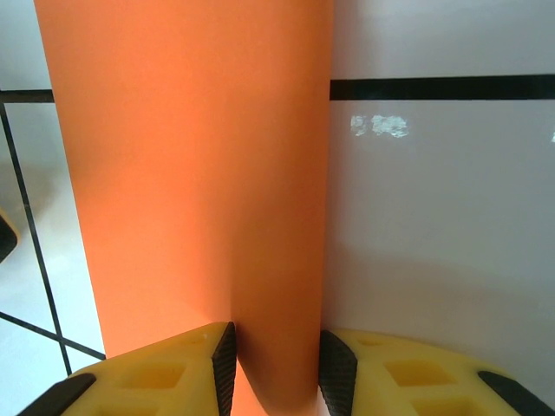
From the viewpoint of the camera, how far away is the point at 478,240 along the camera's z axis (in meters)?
0.066

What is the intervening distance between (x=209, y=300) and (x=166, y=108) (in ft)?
0.170

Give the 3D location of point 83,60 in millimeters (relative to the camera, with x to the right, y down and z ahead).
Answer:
(-51, -40, 90)

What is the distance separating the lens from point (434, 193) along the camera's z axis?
0.219ft

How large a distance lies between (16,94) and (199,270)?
8.6 cm

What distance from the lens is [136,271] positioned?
0.108 m

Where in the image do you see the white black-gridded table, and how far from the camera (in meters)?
[434,225], 0.069 meters

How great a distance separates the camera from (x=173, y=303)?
0.104 m

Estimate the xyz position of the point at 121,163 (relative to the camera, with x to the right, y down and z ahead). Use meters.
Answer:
(-0.043, -0.014, 0.095)

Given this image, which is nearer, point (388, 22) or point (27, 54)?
point (388, 22)

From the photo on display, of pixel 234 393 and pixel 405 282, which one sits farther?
pixel 234 393

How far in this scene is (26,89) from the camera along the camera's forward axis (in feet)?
0.353

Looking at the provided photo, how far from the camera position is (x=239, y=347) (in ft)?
0.307

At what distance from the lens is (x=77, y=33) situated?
8.8 cm

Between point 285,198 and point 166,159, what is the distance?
0.114ft

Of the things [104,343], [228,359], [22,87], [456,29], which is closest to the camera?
[456,29]

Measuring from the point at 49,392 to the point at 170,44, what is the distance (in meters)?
0.073

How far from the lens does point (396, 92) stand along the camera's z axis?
64 millimetres
